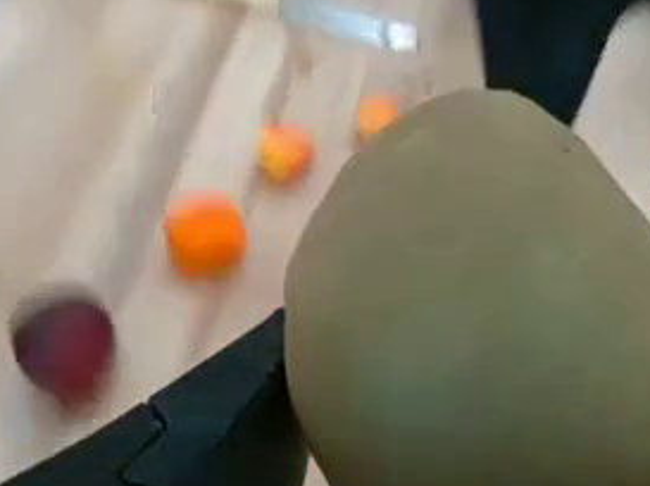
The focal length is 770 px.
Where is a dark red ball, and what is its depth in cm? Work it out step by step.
Position in the image: (60, 327)
Edge pixels: (64, 294), (64, 408)
Apparent span = 408 - 294 = 114 px
Real span ~ 5.3 cm
Depth = focal length * real span / apparent span = 770 * 5.3 / 114 = 35.8 cm
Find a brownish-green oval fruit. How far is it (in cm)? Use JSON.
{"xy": [501, 351], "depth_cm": 7.0}
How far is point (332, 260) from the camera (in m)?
0.08
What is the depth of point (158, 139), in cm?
47.1
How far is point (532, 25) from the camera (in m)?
0.20
